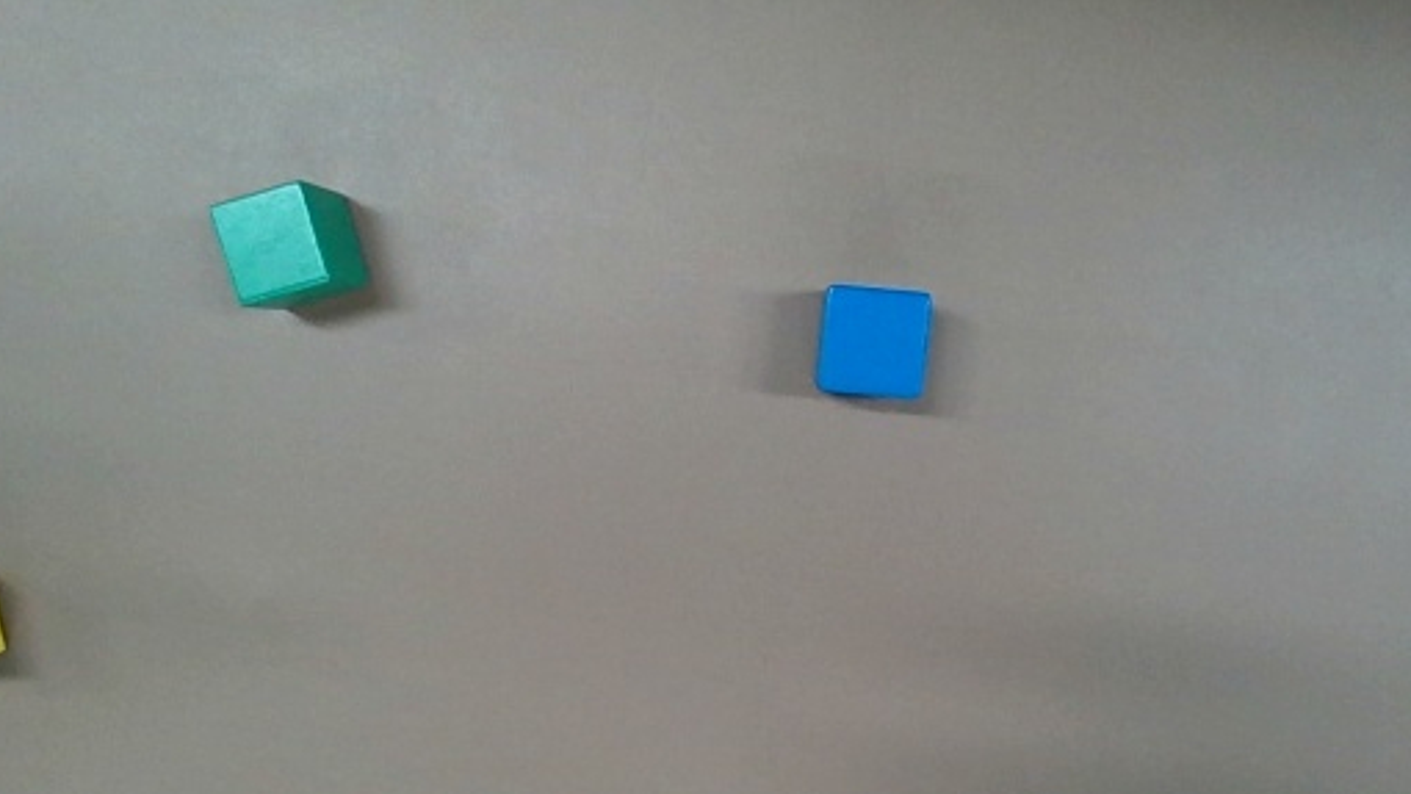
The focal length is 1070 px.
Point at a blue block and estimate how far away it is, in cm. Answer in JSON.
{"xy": [875, 325], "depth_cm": 49.9}
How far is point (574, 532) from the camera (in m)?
0.57
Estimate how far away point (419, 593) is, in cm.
58.3
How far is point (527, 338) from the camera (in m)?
0.56
